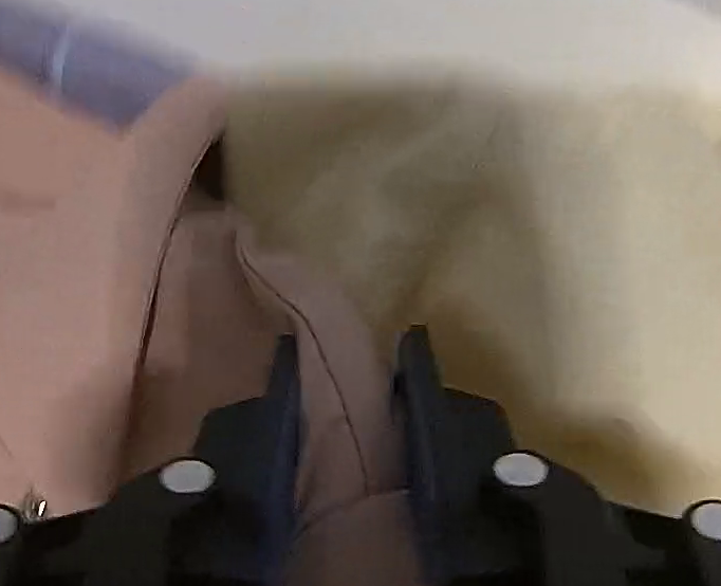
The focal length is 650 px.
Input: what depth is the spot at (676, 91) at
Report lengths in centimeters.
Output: 14.0 cm
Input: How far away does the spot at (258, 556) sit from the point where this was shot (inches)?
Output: 2.8 in
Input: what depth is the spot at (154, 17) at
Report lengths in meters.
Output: 0.190 m
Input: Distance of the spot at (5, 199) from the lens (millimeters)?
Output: 196 mm
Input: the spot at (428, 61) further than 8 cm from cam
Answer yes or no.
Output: yes
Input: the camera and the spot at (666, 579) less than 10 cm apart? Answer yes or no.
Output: yes
